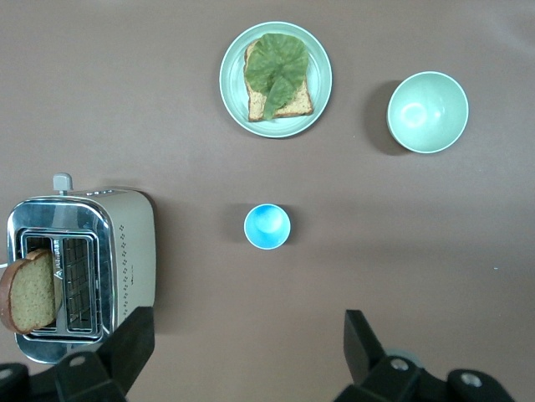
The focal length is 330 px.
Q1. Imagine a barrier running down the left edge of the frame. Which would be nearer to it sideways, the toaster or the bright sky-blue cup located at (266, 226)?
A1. the toaster

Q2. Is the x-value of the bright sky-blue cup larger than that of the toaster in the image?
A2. yes

